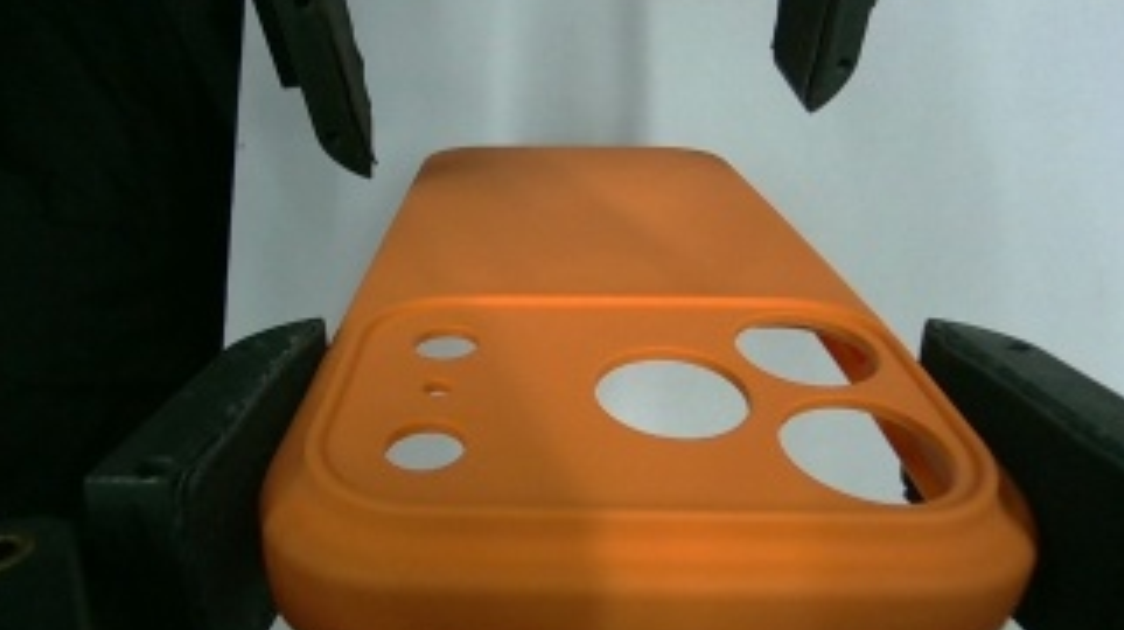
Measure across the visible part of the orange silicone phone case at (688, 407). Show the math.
Actual size ~ 6.7 cm
Edges: (302, 407), (950, 407)
Size in the image = 950 - 302 = 648 px
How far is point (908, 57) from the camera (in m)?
0.26
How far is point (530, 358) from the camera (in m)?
0.08
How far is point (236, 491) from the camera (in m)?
0.07
